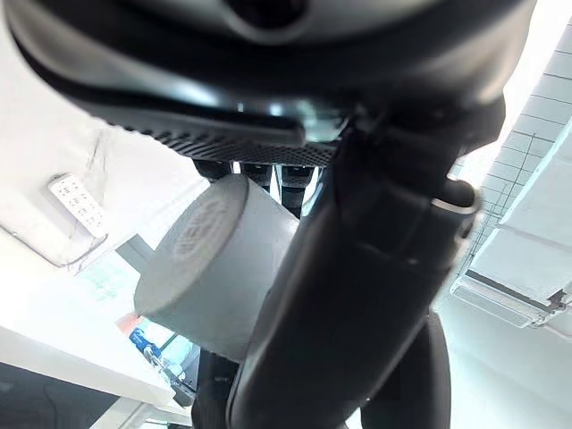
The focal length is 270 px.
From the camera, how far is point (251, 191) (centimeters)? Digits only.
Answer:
9.5
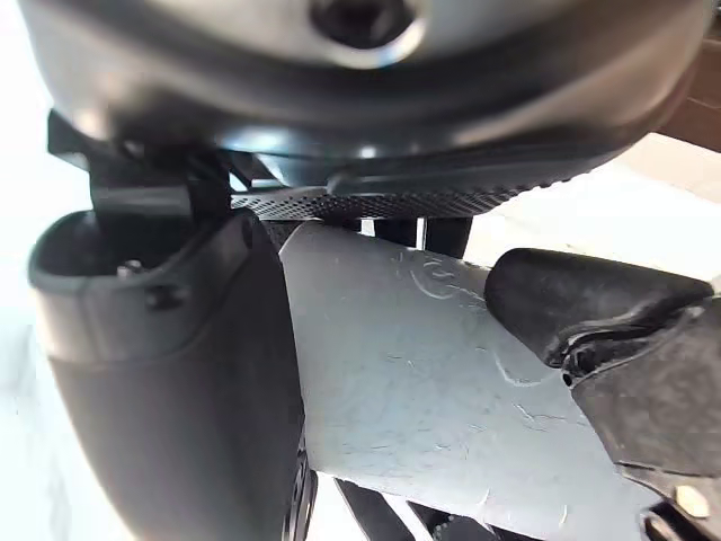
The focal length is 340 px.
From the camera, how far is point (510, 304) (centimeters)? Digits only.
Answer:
7.9
